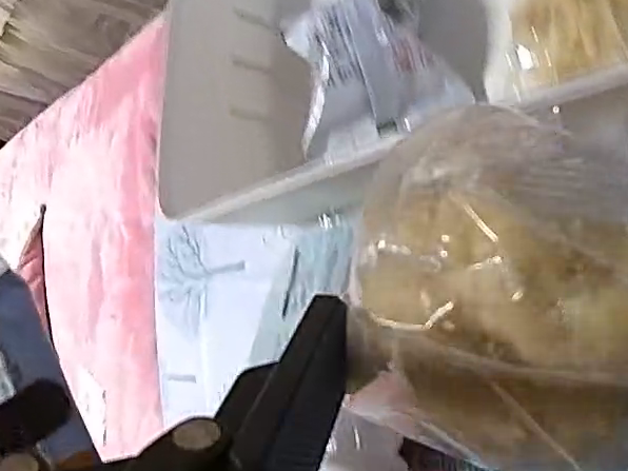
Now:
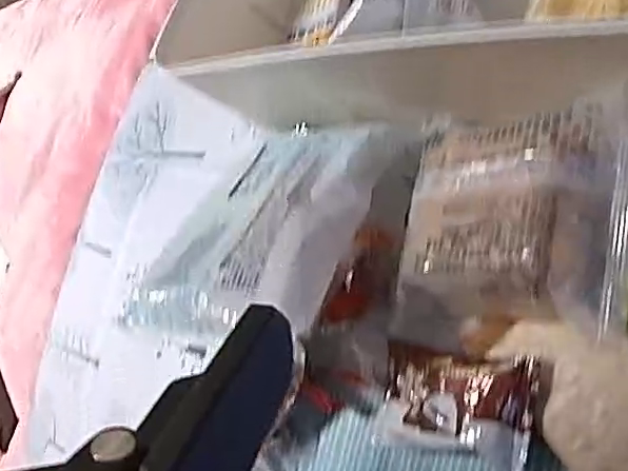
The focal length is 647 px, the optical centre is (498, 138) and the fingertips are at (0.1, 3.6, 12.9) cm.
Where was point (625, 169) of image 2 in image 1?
out of view
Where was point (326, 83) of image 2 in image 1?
[333, 190]
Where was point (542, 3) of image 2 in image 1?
[504, 25]
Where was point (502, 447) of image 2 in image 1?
out of view
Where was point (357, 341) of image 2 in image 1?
[454, 422]
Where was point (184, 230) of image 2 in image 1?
[257, 348]
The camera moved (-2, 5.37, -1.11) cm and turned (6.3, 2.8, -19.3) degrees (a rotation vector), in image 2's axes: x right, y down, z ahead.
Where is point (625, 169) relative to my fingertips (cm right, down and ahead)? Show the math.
In image 1: out of view, so can't triangulate
Estimated depth ≈ 24.3 cm
Right of the camera = (x − centre x) × depth ÷ focal length = (625 − 498) × 24.3 ÷ 647 = 4.8 cm
Down from the camera = (y − centre y) × depth ÷ focal length = (169 − 138) × 24.3 ÷ 647 = 1.2 cm
From the fingertips = (right, down, depth) − fingertips = (4.8, 1.2, 24.3) − (0.1, 3.6, 12.9) = (4.7, -2.4, 11.4) cm
Would the fingertips close on that exact spot? no
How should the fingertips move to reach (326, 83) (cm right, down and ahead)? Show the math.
In image 1: (333, 190)
Lens distortion: small
Corrected for the turn = (333, 190) rotated by (-6.3, -2.8, 19.3) degrees = (277, 198)
Shift in y = 198 − 83 = 115 px
Pixels from centre = 198 − 138 = 60 px
Depth = (focal length × move down − pixels from centre × move ahead) ÷ shift = (647 × 5.37 − 60 × (-1.11)) ÷ 115 = (3474.39 − (-66.6)) ÷ 115 = 3540.99 ÷ 115 = 30.8 cm
Right of the camera ≈ -8.5 cm
Down from the camera ≈ -2.7 cm
From the fingertips = (right, down, depth) − fingertips = (-8.5, -2.7, 30.8) − (0.1, 3.6, 12.9) = (-8.6, -6.3, 17.9) cm
Would the fingertips close on that exact spot? no
